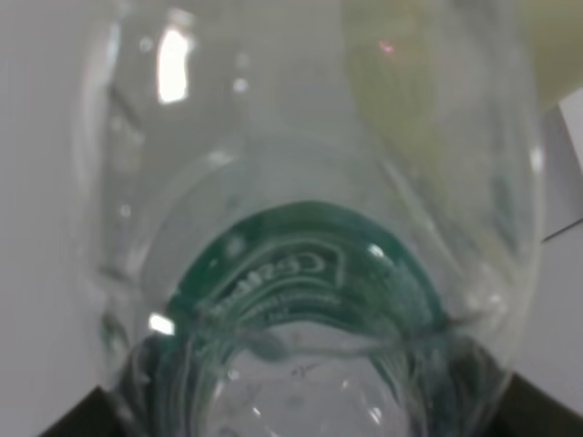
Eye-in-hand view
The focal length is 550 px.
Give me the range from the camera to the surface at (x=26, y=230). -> Around 29.6 centimetres.
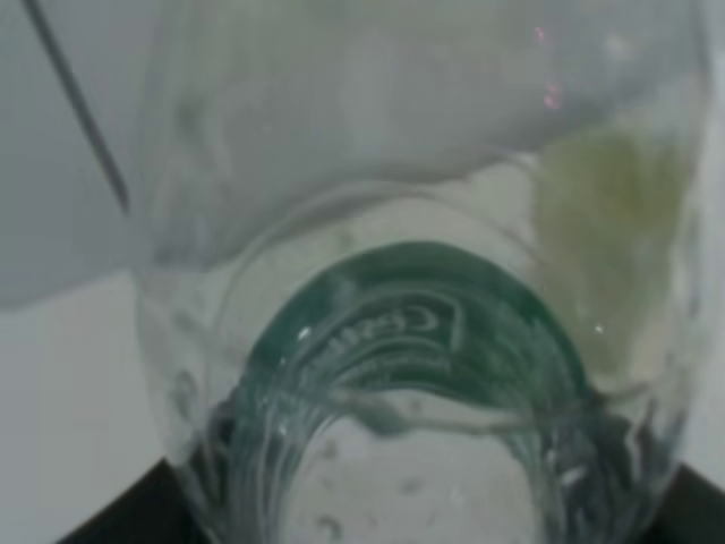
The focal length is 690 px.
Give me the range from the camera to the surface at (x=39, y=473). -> Around 31.3 centimetres.
